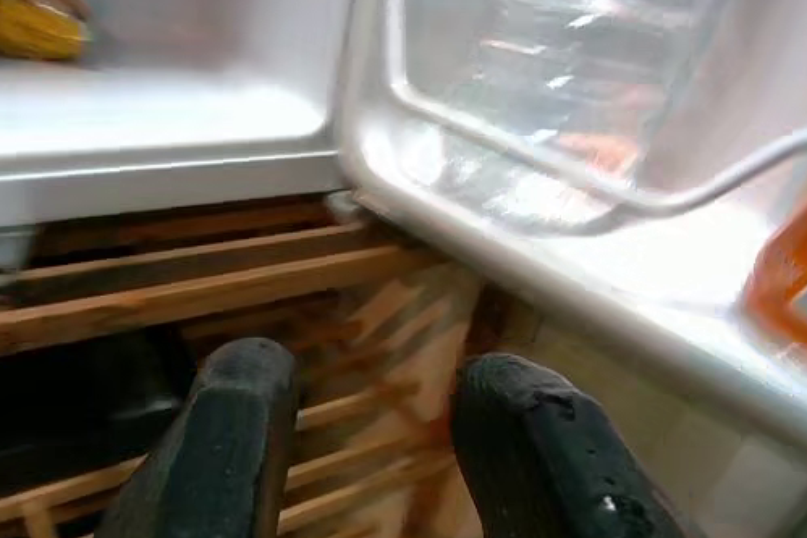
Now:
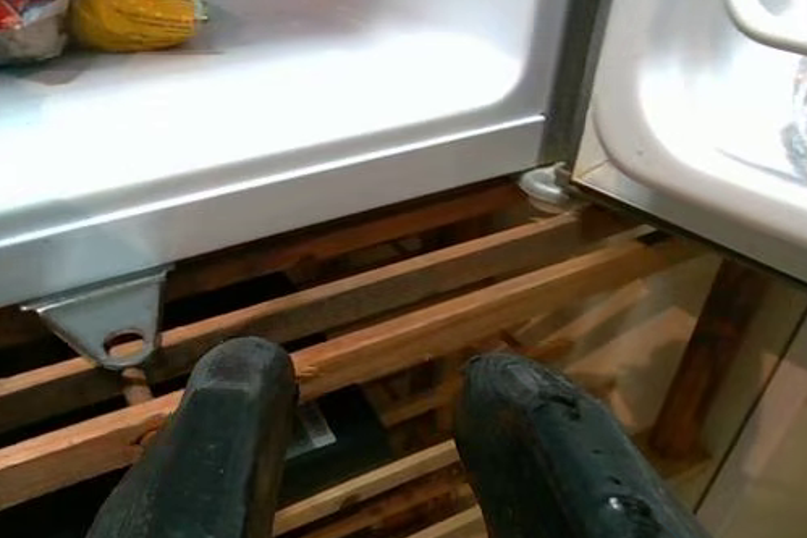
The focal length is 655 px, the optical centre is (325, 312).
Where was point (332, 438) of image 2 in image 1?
[169, 406]
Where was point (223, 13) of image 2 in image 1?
[109, 39]
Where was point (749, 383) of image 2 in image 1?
hidden
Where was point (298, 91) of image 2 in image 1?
[158, 107]
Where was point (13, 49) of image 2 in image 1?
out of view
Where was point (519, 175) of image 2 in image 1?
[325, 194]
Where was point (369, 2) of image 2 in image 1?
[232, 49]
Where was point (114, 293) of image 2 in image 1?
out of view
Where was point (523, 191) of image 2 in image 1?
[327, 207]
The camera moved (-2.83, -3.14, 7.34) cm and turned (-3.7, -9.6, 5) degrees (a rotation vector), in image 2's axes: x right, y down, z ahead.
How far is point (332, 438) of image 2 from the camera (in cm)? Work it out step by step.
Match in image 1: (169, 406)
Lens distortion: small
Corrected for the turn = (169, 406) rotated by (3.7, 9.6, -5) degrees = (289, 369)
Parallax in y = 369 - 438 = -69 px
Pixels from centre = 369 - 312 = 57 px
Depth = (focal length * move down - pixels from centre * move ahead) / parallax = (655 * (-3.14) - 57 * 7.34) / (-69) = (-2056.7 - 418.38) / (-69) = -2475.08 / (-69) = 35.9 cm
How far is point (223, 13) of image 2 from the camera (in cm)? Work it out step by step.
Match in image 1: (109, 39)
Lens distortion: small
Corrected for the turn = (109, 39) rotated by (3.7, 9.6, -5) degrees = (197, 16)
Parallax in x = 197 - 223 = -26 px
Pixels from centre = 197 - 325 = -128 px
Depth = (focal length * move right - pixels from centre * move ahead) / parallax = (655 * (-2.83) - (-128) * 7.34) / (-26) = (-1853.65 - (-939.52)) / (-26) = -914.13 / (-26) = 35.2 cm
